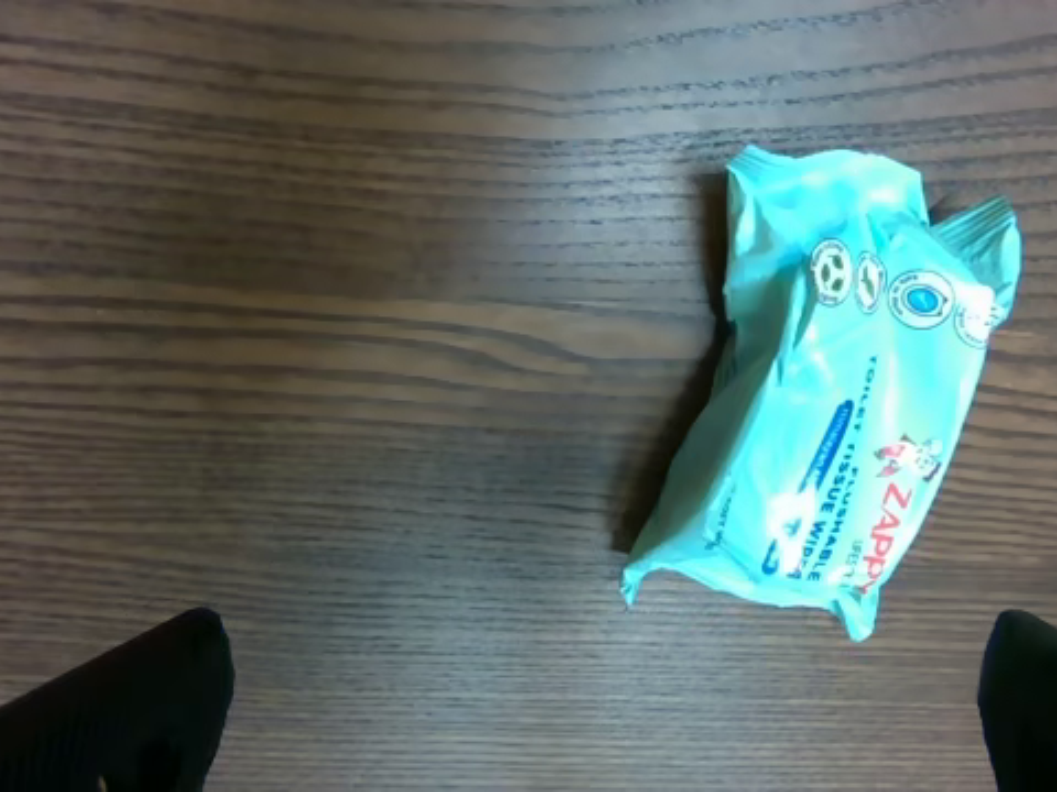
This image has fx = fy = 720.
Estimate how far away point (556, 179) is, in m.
0.178
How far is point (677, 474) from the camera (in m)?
0.190
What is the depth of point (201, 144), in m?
0.168
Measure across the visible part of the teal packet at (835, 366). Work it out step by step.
Actual size ≈ 11.5 cm
Opposite edges: (774, 604), (889, 161)
Size in pixels = √((889 - 774)² + (604 - 161)²) = 458 px
